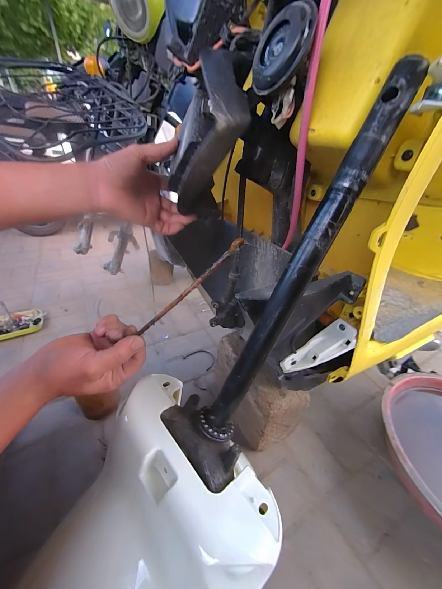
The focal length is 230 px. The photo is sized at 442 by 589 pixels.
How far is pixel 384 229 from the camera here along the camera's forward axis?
0.19m

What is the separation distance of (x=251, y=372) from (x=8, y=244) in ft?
5.65

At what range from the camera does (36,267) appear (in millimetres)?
1176

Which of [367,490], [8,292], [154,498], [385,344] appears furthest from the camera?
[8,292]

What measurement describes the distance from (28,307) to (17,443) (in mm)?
550

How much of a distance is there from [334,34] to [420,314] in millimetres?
506

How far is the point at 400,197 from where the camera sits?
0.18 m

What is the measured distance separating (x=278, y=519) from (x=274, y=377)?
1.049 ft

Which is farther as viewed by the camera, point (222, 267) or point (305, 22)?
point (222, 267)

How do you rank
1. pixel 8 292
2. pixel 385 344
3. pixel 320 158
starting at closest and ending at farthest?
pixel 320 158
pixel 385 344
pixel 8 292

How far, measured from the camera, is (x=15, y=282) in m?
1.07

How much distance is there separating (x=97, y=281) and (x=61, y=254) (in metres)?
0.42

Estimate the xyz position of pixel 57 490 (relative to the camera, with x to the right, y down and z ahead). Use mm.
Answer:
(-343, 413, 490)

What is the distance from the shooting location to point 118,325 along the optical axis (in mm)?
286

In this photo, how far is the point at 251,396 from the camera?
1.674 feet

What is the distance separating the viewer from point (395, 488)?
530mm

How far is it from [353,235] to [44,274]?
4.343ft

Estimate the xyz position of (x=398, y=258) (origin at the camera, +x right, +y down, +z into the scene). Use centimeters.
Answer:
(47.9, -9.6, 62.9)

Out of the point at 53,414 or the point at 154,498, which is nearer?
the point at 154,498

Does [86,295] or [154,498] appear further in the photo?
[86,295]

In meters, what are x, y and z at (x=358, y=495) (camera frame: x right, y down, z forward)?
(0.302, 0.442, 0.512)

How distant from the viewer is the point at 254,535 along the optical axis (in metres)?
0.19

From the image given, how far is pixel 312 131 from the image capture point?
216 millimetres
